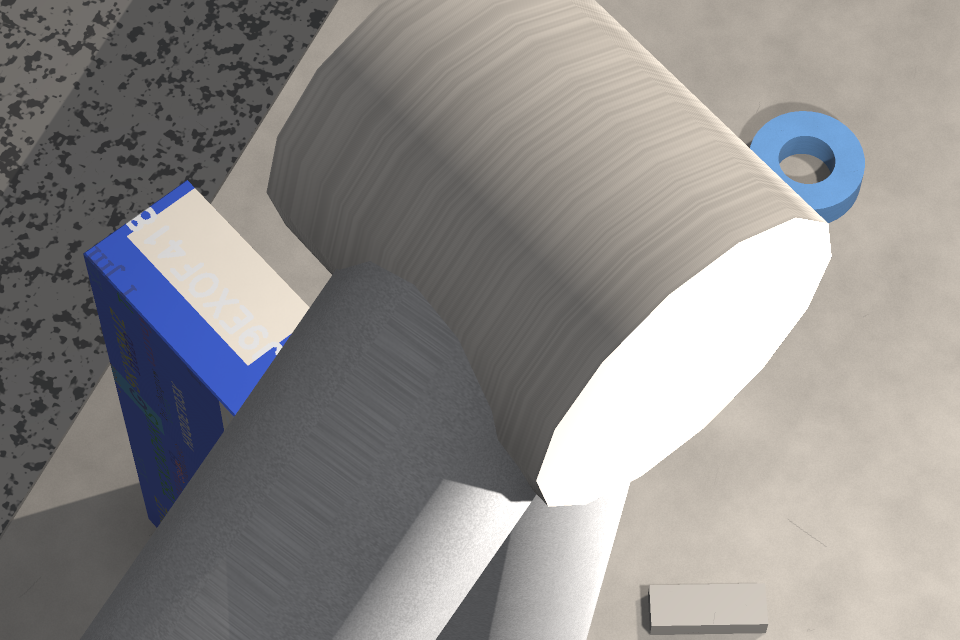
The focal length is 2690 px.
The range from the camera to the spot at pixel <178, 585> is 715 millimetres.
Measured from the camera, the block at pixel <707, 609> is 1390 millimetres away.
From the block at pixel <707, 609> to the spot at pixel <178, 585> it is 708 millimetres.
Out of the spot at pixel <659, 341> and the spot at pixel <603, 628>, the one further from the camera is the spot at pixel <603, 628>.
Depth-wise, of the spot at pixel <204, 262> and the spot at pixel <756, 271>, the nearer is the spot at pixel <756, 271>.
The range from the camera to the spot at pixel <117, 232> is 1184 millimetres.
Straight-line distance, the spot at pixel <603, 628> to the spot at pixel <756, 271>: 714 millimetres.
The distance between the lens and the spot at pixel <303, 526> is 705 millimetres.
